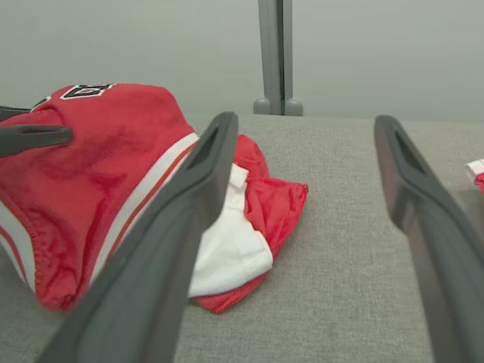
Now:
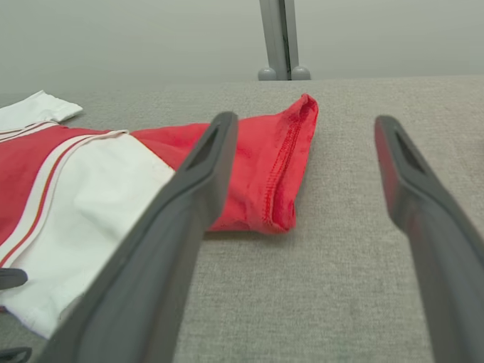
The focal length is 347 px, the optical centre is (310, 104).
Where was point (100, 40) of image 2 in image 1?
[104, 60]
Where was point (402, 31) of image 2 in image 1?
[391, 73]
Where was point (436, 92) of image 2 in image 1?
[417, 137]
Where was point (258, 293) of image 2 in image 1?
[250, 314]
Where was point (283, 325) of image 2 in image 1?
[271, 343]
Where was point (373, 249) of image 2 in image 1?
[352, 280]
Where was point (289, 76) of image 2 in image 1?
[283, 108]
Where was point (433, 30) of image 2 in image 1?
[420, 74]
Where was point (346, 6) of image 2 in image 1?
[341, 46]
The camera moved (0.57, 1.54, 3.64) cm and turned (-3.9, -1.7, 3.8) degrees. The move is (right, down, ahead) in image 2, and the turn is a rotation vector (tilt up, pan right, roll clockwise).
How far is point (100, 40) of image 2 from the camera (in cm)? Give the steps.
In image 1: (104, 60)
Lens distortion: small
With the camera's turn undone = (104, 60) rotated by (3.9, 1.7, -3.8) degrees = (113, 50)
Parallax in x = 113 - 100 = 13 px
Pixels from centre = 113 - 310 = -197 px
Depth = (focal length * move right - pixels from centre * move ahead) / parallax = (347 * 0.57 - (-197) * 3.64) / 13 = (197.79 - (-717.08)) / 13 = 914.87 / 13 = 70.4 cm
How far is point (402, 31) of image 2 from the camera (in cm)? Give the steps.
In image 1: (391, 73)
Lens distortion: small
With the camera's turn undone = (391, 73) rotated by (3.9, 1.7, -3.8) degrees = (400, 43)
Parallax in y = 43 - 31 = 12 px
Pixels from centre = 43 - 104 = -61 px
Depth = (focal length * move down - pixels from centre * move ahead) / parallax = (347 * 1.54 - (-61) * 3.64) / 12 = (534.38 - (-222.04)) / 12 = 756.42 / 12 = 63.0 cm
